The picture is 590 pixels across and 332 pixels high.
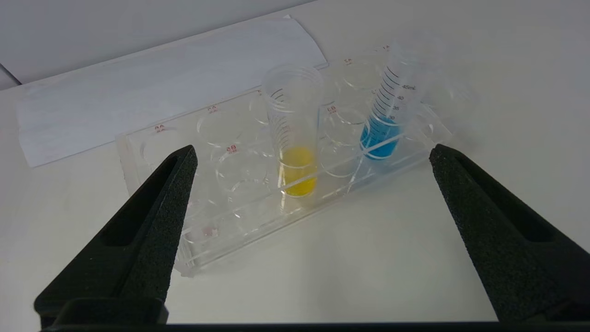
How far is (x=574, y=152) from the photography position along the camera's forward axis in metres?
0.281

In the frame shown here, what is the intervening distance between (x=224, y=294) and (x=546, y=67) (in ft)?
1.376

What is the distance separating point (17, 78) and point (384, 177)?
380 mm

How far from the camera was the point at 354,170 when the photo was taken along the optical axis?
0.259 m

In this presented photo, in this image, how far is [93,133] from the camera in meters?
0.275

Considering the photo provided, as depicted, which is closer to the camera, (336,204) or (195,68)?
(336,204)

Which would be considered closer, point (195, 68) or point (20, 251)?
point (20, 251)

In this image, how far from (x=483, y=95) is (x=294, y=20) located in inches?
9.08

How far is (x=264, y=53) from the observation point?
0.333 meters

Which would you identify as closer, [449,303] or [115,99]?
[449,303]

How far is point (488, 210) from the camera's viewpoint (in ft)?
0.277

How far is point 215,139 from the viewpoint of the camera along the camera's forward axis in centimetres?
27.5

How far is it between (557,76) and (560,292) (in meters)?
0.386

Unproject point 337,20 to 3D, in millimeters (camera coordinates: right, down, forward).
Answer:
(57, -180, 370)

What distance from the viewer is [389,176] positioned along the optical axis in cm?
26.1

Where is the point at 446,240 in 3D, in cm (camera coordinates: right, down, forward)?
(12.3, 6.1, 23.5)

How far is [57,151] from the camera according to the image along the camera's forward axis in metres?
0.264

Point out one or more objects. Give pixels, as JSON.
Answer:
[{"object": "clear rack", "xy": [221, 216]}]
